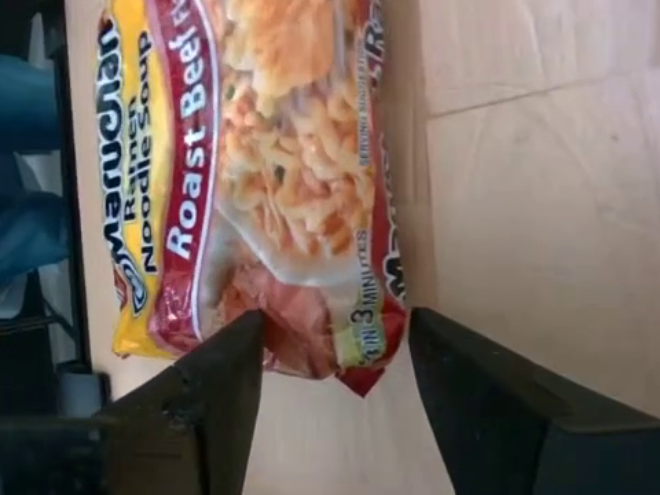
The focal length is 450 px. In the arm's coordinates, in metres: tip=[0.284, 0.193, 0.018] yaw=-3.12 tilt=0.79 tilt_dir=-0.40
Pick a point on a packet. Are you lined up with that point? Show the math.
Packet: at (249, 212)
Where the gripper would land if it went straight down: (334, 325)
Error right in the picture ≈ -0.010 m
Error up in the picture ≈ 0.027 m
Picture right, in the arm's axes = (cos(yaw), sin(yaw)) = (cos(-3.12), sin(-3.12)) = (-1.000, -0.022)
Picture up, in the arm's axes = (-sin(yaw), cos(yaw)) = (0.022, -1.000)
Move = error right × picture right + error up × picture up = -0.010 × (-1.000, -0.022) + 0.027 × (0.022, -1.000) = (0.011, -0.027) m
Goal = tip + move = (0.284, 0.193) + (0.011, -0.027) = (0.295, 0.166) m
Distance to move = √(0.011² + (-0.027)²) = 0.029 m
Lined up (within 0.02 m)? 0.029 ≥ 0.02, so no
